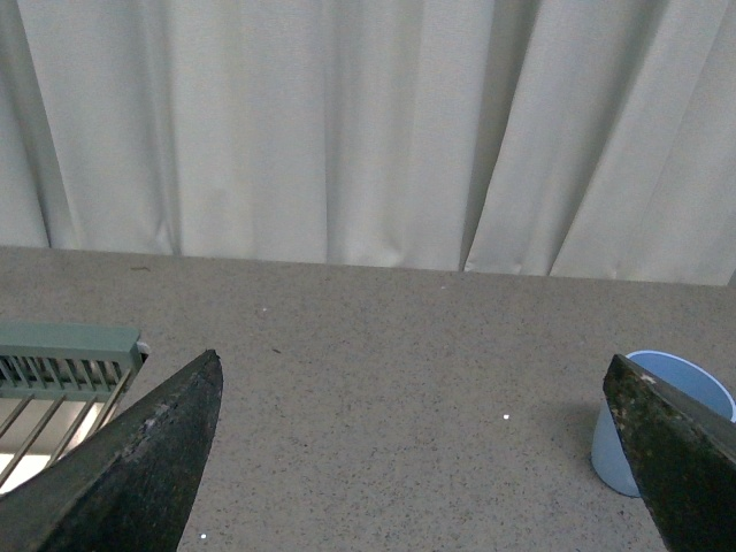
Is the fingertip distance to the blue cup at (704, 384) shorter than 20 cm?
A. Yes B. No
B.

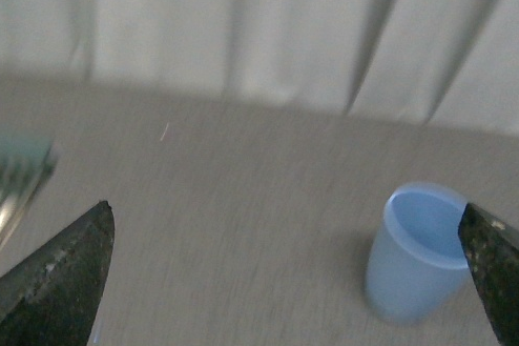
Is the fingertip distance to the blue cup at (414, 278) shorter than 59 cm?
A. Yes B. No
A.

